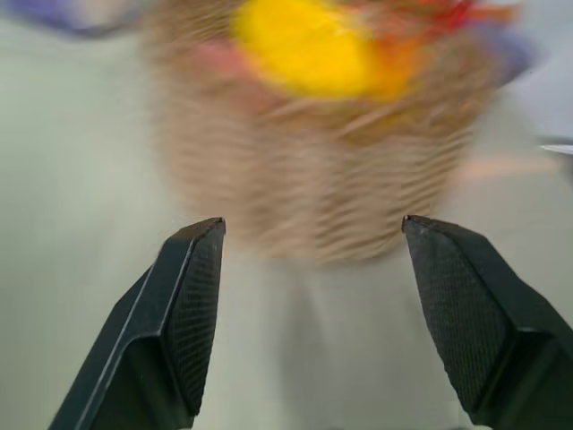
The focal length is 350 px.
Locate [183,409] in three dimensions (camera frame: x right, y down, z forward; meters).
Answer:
(-0.019, 0.038, 0.068)

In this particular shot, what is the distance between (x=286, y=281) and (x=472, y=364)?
12.9 centimetres

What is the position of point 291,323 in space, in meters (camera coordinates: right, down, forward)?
(0.005, 0.055, 0.177)

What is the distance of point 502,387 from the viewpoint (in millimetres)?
62

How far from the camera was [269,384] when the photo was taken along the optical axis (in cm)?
15.2

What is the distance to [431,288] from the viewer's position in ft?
0.28

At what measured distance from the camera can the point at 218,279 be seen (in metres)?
0.09

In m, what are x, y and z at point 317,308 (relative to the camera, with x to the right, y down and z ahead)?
(0.018, 0.049, 0.185)

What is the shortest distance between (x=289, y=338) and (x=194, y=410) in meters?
0.10

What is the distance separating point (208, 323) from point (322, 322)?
11.1cm

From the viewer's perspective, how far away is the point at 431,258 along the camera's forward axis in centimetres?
8.5

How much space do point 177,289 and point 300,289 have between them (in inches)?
5.17

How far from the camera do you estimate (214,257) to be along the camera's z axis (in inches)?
3.49

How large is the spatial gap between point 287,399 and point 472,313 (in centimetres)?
10.6

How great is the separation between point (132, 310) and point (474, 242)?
70mm

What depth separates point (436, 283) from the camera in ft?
0.27

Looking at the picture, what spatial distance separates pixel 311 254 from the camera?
7.85 inches

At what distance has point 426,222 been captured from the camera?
3.69 inches
